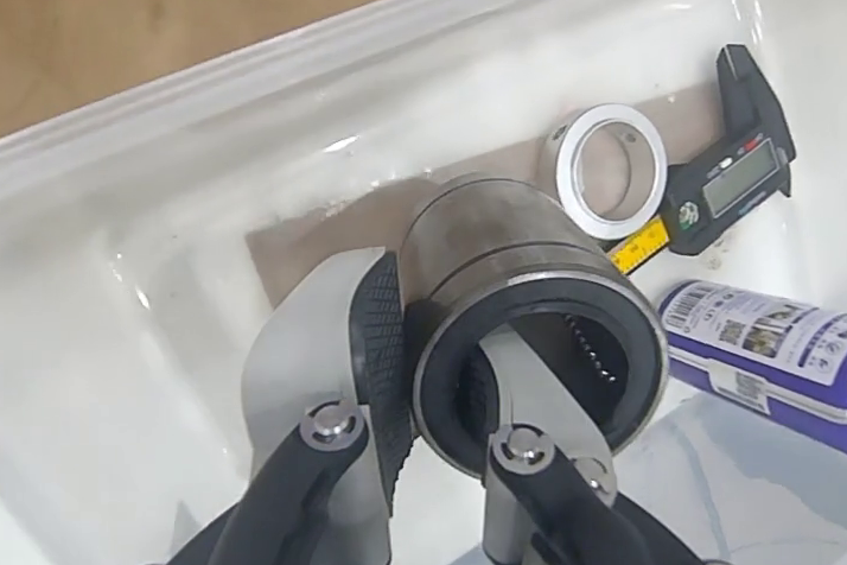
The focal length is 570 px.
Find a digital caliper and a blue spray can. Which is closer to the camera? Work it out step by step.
Digital caliper: at (732, 171), depth ≈ 22.8 cm
Blue spray can: at (807, 361), depth ≈ 17.5 cm
Comparison: 17.5 < 22.8
Closer to the camera: blue spray can
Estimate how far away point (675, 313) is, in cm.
23.0
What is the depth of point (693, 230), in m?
0.229
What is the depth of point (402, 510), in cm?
22.2
